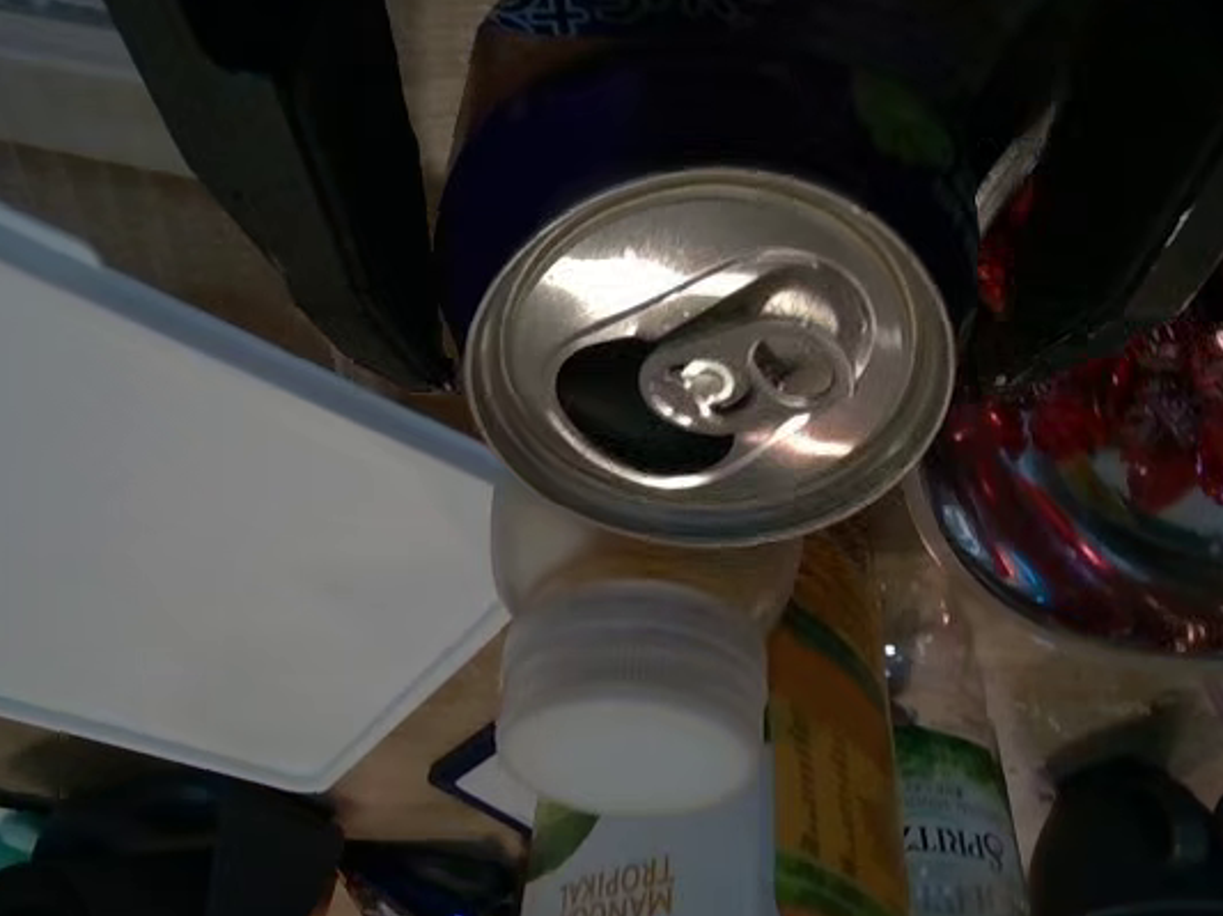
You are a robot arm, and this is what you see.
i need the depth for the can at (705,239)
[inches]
2.9 inches
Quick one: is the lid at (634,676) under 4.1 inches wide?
Yep
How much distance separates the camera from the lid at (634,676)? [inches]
5.2 inches
